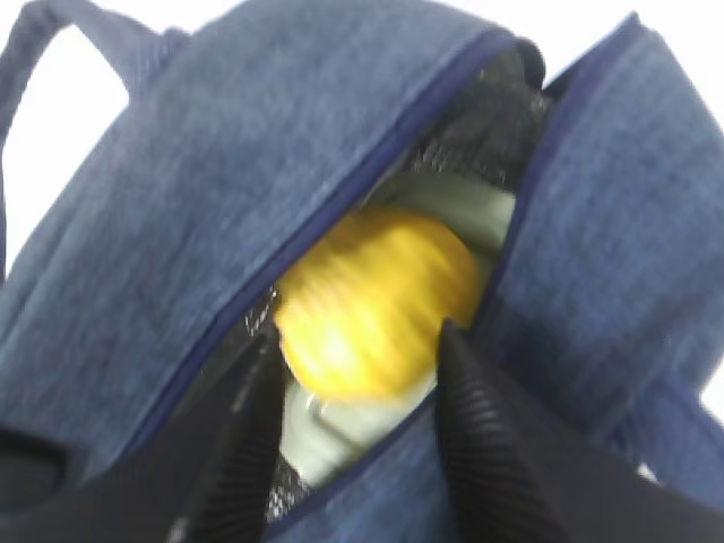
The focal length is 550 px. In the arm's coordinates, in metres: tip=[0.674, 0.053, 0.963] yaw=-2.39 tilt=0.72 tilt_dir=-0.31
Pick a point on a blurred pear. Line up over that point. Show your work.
Blurred pear: pixel (373, 300)
Where the gripper would land: (359, 367)
Offset right in the picture ≈ 0.005 m
Offset up in the picture ≈ 0.014 m
Picture right, in the arm's axes = (cos(yaw), sin(yaw)) = (cos(-2.39), sin(-2.39)) = (-0.731, -0.683)
Picture up, in the arm's axes = (-sin(yaw), cos(yaw)) = (0.683, -0.731)
Move = offset right * picture right + offset up * picture up = 0.005 * (-0.731, -0.683) + 0.014 * (0.683, -0.731) = (0.006, -0.014) m
New position = tip + move = (0.674, 0.053) + (0.006, -0.014) = (0.680, 0.039) m
Distance to move = sqrt(0.006^2 + (-0.014)^2) = 0.015 m
Lined up before moving (within 0.02 m)? 0.015 < 0.02, so yes
